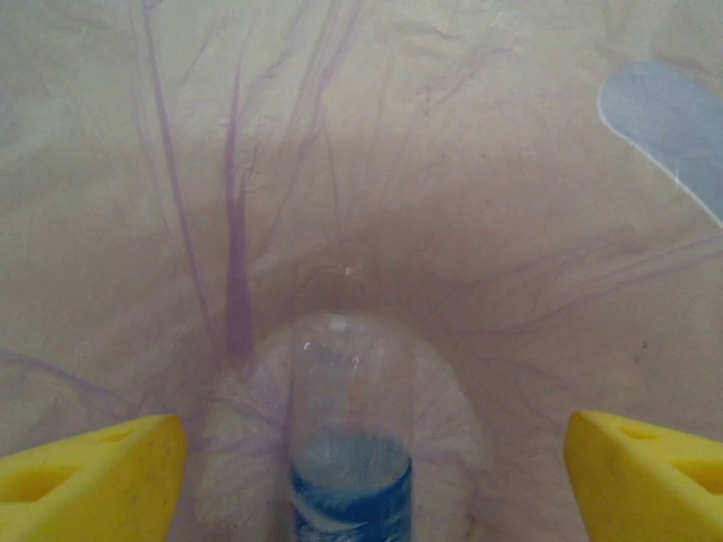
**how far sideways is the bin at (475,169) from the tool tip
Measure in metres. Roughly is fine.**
Right 0.05 m

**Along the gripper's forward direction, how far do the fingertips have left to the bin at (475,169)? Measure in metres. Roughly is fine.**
Roughly 0.14 m

